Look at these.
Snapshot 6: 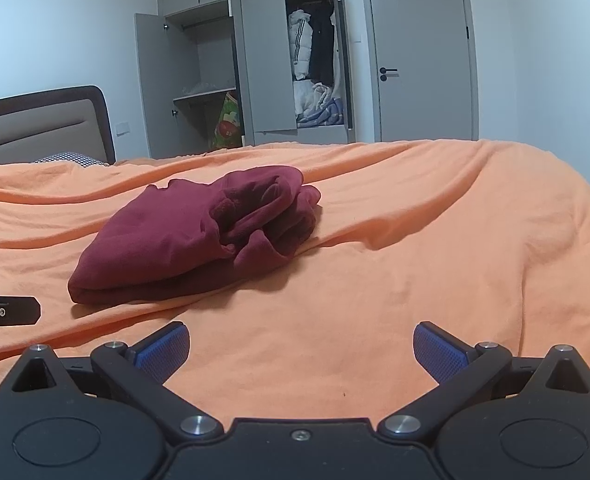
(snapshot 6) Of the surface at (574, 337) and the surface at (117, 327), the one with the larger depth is the surface at (117, 327).
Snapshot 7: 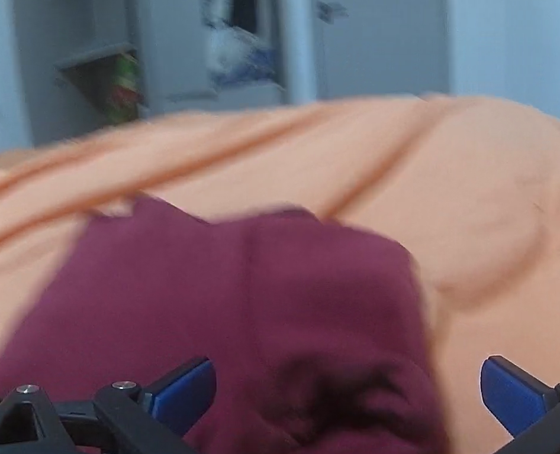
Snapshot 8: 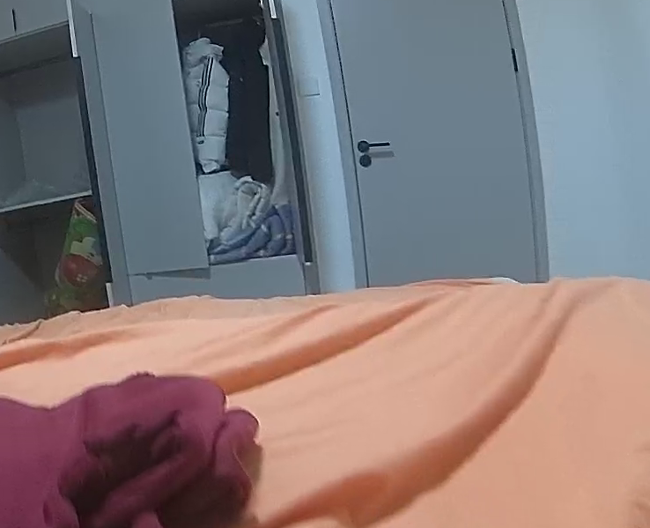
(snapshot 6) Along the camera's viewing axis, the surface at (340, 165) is 664 mm out.
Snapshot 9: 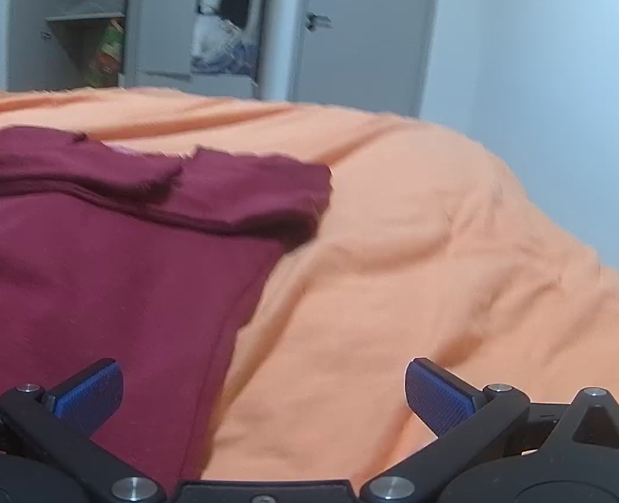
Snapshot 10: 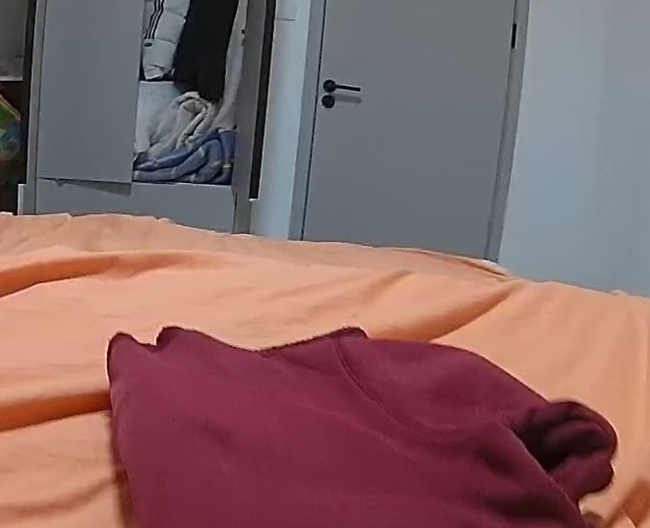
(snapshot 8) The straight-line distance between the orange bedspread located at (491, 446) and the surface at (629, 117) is 2567 mm.
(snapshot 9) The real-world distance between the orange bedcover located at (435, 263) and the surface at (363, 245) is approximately 64 mm.
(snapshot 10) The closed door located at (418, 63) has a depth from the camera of 2991 mm.
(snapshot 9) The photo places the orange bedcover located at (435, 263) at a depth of 348 mm.
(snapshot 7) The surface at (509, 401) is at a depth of 101 mm.
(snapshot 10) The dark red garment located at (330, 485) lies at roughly 311 mm from the camera.
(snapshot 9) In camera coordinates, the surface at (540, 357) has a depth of 239 mm.
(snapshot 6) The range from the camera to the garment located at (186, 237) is 275 mm.
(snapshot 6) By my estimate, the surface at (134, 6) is 2343 mm from the camera.
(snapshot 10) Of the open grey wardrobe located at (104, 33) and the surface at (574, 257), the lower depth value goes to the open grey wardrobe located at (104, 33).
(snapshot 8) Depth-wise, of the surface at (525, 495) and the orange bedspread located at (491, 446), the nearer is the surface at (525, 495).
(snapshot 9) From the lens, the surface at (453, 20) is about 2572 mm away.
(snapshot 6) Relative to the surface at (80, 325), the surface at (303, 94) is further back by 2602 mm.
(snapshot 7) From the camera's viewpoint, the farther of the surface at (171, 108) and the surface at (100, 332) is the surface at (171, 108).
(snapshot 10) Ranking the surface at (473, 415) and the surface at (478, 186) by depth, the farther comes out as the surface at (478, 186).
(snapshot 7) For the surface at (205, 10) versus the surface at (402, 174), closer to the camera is the surface at (402, 174).
